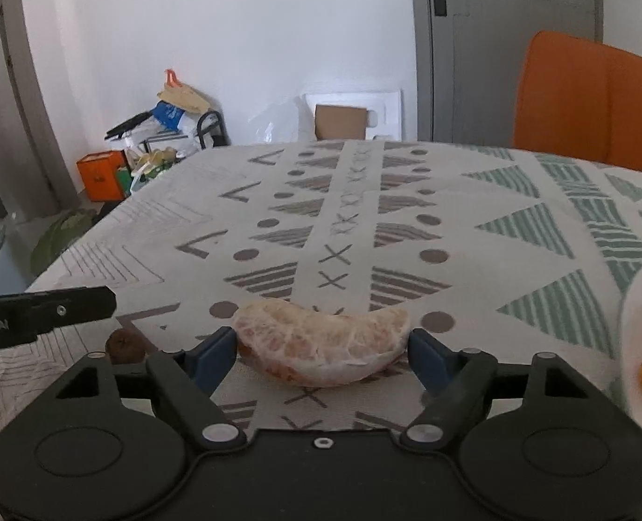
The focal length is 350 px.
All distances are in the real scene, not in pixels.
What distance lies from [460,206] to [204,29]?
1715mm

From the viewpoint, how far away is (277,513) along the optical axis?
0.039 m

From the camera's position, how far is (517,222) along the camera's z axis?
236mm

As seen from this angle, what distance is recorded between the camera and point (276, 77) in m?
1.481

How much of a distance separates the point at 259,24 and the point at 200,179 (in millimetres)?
1385

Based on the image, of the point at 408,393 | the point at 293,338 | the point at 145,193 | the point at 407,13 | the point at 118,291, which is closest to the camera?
the point at 293,338

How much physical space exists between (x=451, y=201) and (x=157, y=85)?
194.8cm

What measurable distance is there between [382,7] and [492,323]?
4.848 ft

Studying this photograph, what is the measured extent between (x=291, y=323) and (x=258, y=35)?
1655mm

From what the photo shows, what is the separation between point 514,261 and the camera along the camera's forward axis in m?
0.204

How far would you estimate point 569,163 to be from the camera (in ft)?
1.020

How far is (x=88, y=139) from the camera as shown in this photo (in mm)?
1980

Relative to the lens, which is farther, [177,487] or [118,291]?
[118,291]

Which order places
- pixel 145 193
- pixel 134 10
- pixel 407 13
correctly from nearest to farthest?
pixel 145 193
pixel 407 13
pixel 134 10

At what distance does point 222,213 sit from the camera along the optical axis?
298mm

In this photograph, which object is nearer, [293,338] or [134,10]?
[293,338]

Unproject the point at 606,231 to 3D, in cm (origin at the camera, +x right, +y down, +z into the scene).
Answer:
(23.2, -2.2, 21.2)

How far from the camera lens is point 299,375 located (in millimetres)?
124

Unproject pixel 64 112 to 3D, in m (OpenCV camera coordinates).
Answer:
(-1.820, -1.029, 1.795)

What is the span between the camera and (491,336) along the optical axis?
0.541 feet

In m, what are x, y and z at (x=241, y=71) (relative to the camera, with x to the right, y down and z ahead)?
(-0.390, -0.924, 1.495)

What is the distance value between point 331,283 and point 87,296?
0.137m

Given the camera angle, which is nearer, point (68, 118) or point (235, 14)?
point (235, 14)
